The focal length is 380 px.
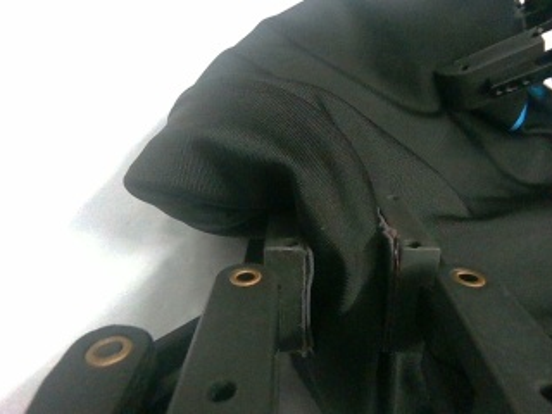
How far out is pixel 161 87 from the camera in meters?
0.14

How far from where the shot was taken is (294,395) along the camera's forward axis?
0.10 m

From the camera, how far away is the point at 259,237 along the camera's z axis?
10.2 centimetres

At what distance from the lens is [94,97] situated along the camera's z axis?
0.13 metres

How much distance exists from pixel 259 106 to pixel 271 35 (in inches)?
2.76

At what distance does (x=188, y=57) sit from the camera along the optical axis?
15.1 centimetres

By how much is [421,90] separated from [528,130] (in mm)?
71

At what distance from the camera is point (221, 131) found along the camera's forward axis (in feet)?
0.30

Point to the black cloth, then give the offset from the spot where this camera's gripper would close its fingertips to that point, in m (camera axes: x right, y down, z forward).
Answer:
(323, 147), offset (-0.005, -0.022, -0.020)

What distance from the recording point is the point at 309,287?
7.9 cm

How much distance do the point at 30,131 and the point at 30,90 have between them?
0.01 m

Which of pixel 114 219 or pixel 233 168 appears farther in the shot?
pixel 114 219

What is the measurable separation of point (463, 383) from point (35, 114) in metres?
0.14

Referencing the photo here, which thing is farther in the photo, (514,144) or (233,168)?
(514,144)

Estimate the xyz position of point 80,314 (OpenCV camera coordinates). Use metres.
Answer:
(-0.053, 0.029, 0.105)

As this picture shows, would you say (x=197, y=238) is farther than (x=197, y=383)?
Yes

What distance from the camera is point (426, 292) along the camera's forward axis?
0.07m

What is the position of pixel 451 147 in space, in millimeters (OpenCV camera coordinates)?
(84, -29, 174)
